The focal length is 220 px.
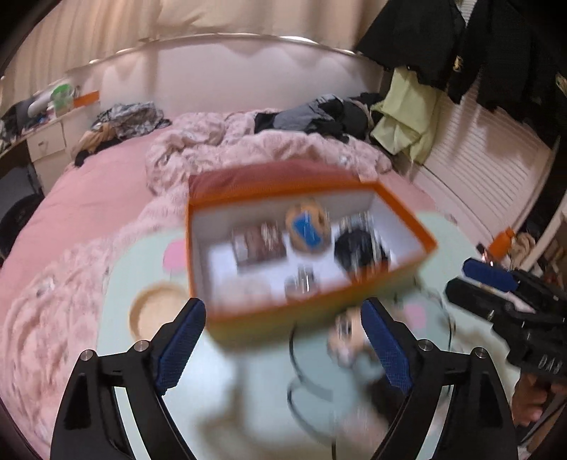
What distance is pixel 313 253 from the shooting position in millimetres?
244

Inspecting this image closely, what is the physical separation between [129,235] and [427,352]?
439mm

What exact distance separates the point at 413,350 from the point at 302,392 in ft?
0.41

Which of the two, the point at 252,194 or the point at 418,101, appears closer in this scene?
the point at 252,194

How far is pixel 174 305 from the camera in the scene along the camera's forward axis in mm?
197

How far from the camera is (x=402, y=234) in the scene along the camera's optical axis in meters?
0.24

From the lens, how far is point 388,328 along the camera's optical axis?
0.08 meters

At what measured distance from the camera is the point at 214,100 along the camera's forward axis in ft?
3.46

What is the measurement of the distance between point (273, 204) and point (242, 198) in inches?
1.43

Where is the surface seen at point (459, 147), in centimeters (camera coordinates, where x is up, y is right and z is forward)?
(41.6, 78.4, 66.7)

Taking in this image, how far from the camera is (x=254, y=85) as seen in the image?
1.03 m

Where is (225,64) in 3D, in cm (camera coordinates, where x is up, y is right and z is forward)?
(100.1, -33.0, 90.6)

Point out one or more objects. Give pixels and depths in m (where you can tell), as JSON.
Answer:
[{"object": "dark red pillow", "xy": [255, 177], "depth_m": 0.327}, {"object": "pink bed", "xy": [89, 198]}, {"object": "dark cable", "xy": [294, 357]}]

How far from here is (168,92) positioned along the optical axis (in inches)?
36.90

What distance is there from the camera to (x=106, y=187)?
23.23 inches

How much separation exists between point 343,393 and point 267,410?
2.60 inches

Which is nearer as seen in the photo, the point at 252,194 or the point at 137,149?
the point at 252,194

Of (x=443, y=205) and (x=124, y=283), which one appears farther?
(x=443, y=205)
